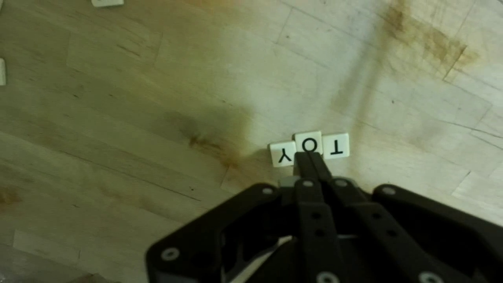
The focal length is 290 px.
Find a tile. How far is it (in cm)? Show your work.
Position in the image: (336, 142)
Edge pixels: (323, 147), (349, 145)
Apparent size = √((349 − 323)² + (147 − 145)²) = 26 px
Real size ≈ 1.9 cm
Depth = focal length × real size / apparent size = 290 × 1.9 / 26 = 21.2 cm
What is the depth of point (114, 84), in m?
0.200
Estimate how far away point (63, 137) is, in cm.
21.8
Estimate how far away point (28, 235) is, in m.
0.259
